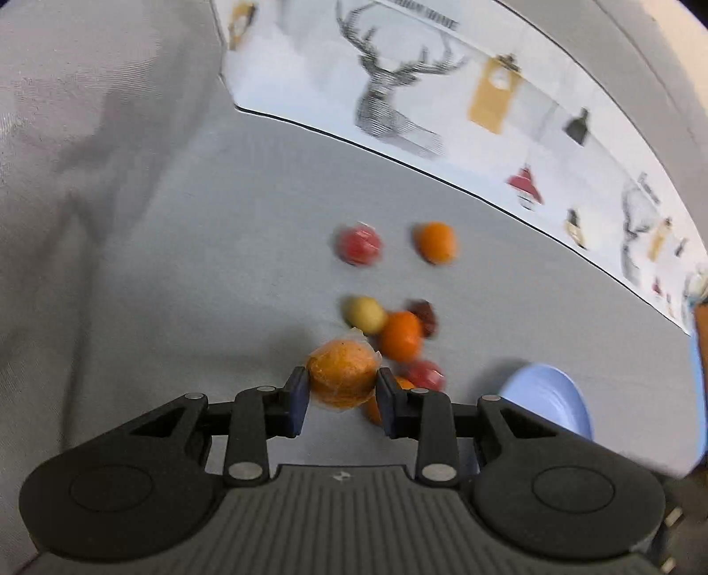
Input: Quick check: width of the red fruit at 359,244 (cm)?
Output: 3.5 centimetres
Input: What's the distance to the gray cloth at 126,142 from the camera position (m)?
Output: 0.161 metres
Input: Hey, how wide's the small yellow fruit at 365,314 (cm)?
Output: 3.1 centimetres
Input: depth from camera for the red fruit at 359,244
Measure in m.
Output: 0.256 metres
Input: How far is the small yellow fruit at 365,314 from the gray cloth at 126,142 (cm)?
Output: 20.5 centimetres
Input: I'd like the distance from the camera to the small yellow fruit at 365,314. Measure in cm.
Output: 23.7 centimetres
